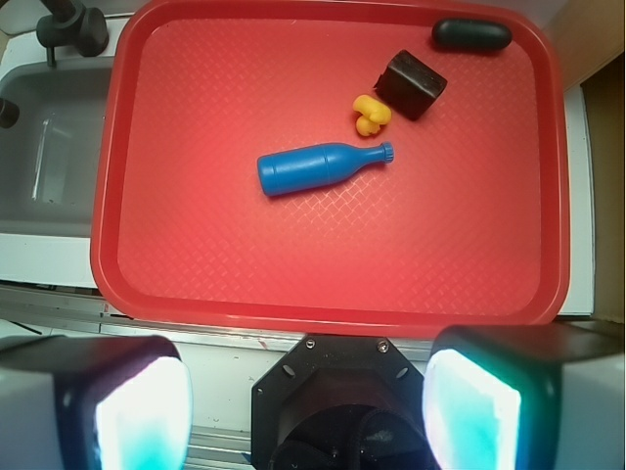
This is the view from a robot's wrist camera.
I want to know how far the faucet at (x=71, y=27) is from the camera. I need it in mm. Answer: 321
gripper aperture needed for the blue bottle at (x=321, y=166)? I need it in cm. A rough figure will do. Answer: 4
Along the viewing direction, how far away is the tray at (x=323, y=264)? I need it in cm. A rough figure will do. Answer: 31
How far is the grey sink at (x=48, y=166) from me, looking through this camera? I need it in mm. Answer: 349
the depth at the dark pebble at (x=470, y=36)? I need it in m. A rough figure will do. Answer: 0.30
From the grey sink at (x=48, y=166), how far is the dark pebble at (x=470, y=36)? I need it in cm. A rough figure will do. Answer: 48
